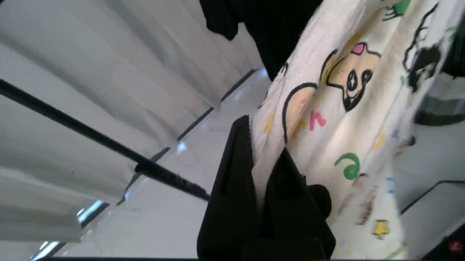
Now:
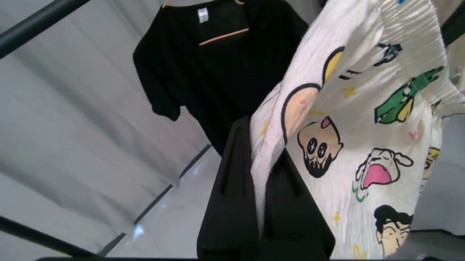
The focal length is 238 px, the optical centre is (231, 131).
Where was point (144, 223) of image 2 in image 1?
[187, 141]
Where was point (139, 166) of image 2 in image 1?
[183, 86]
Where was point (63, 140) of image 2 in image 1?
[112, 55]
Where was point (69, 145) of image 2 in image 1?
[118, 60]
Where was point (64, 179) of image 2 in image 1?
[115, 93]
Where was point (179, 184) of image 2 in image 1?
[220, 108]
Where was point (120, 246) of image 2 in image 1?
[166, 157]
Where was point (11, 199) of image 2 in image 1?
[74, 107]
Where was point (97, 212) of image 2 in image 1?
[145, 126]
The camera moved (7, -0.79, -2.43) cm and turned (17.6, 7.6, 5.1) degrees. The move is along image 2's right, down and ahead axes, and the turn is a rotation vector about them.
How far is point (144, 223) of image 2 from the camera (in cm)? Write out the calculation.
Match in image 1: (187, 141)
Lens distortion: small
Without the rotation = (187, 141) rotated by (-17.6, -7.6, -5.1) degrees = (154, 225)
Parallax in x = 154 - 144 = 10 px
Pixels from centre = 154 - 231 = -77 px
Depth = (focal length · move right - pixels from centre · move ahead) / parallax = (238 · 7 - (-77) · (-2.43)) / 10 = (1666 - 187.11) / 10 = 1478.89 / 10 = 147.9 cm
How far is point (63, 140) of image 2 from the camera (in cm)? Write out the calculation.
Match in image 1: (112, 55)
Lens distortion: small
Without the rotation = (112, 55) rotated by (-17.6, -7.6, -5.1) degrees = (72, 140)
Parallax in x = 72 - 63 = 9 px, too small to triangulate
Depth by eye ≈ 115.9 cm
